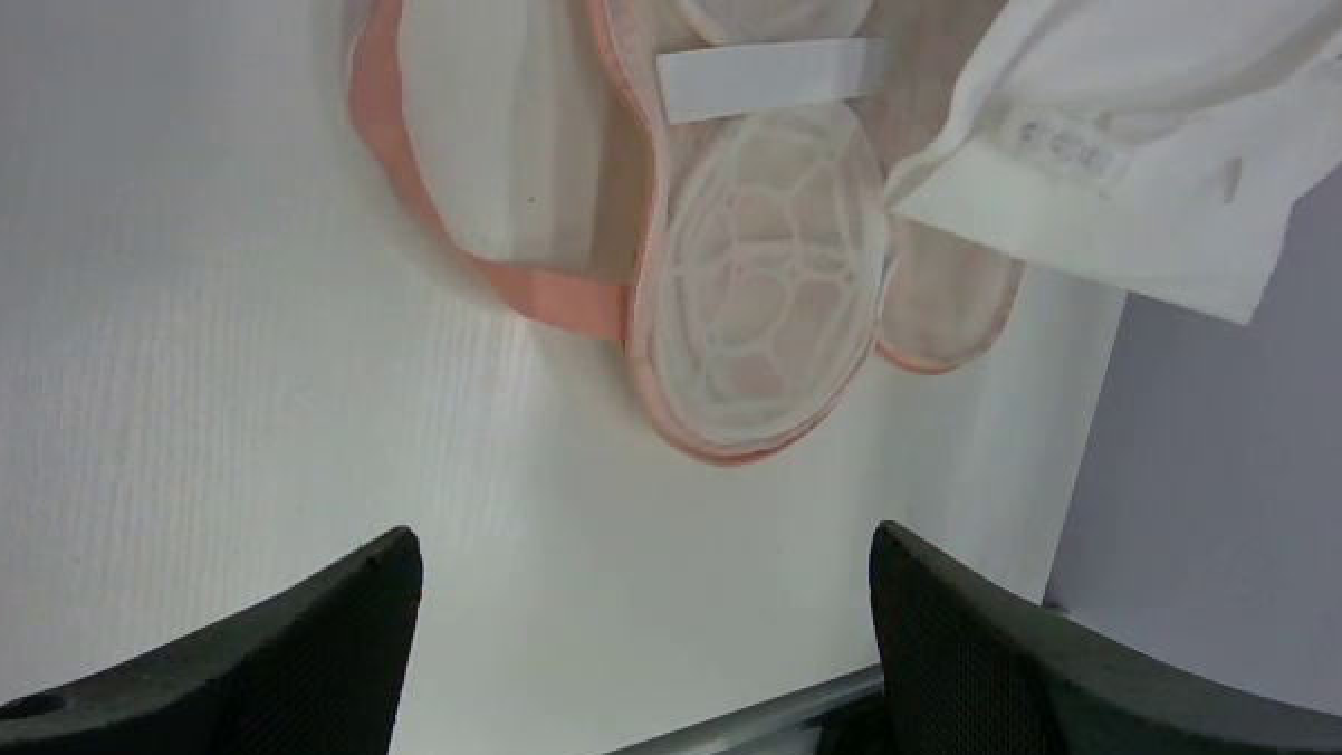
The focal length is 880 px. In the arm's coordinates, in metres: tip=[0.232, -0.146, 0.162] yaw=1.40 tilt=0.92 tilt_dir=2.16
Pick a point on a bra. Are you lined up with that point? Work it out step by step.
Bra: pixel (1146, 106)
Spot straight below the gripper: (281, 385)
Error right in the image: about 0.263 m
Error up in the image: about 0.081 m
Image right, in the arm's axes = (cos(yaw), sin(yaw)) = (cos(1.40), sin(1.40)) = (0.170, 0.985)
Image up, in the arm's axes = (-sin(yaw), cos(yaw)) = (-0.985, 0.170)
Move = error right * image right + error up * image up = 0.263 * (0.170, 0.985) + 0.081 * (-0.985, 0.170) = (-0.035, 0.273) m
New position = tip + move = (0.232, -0.146) + (-0.035, 0.273) = (0.197, 0.127) m
Distance to move = sqrt((-0.035)^2 + 0.273^2) = 0.275 m
Lined up (within 0.02 m)? 0.275 >= 0.02, so no
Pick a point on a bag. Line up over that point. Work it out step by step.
Bag: pixel (751, 273)
Spot straight below the gripper: (281, 385)
Error right in the image: about 0.204 m
Error up in the image: about 0.015 m
Image right, in the arm's axes = (cos(yaw), sin(yaw)) = (cos(1.40), sin(1.40)) = (0.170, 0.985)
Image up, in the arm's axes = (-sin(yaw), cos(yaw)) = (-0.985, 0.170)
Move = error right * image right + error up * image up = 0.204 * (0.170, 0.985) + 0.015 * (-0.985, 0.170) = (0.020, 0.203) m
New position = tip + move = (0.232, -0.146) + (0.020, 0.203) = (0.252, 0.057) m
Distance to move = sqrt(0.020^2 + 0.203^2) = 0.204 m
Lined up to begin with (within 0.02 m)? 0.204 >= 0.02, so no
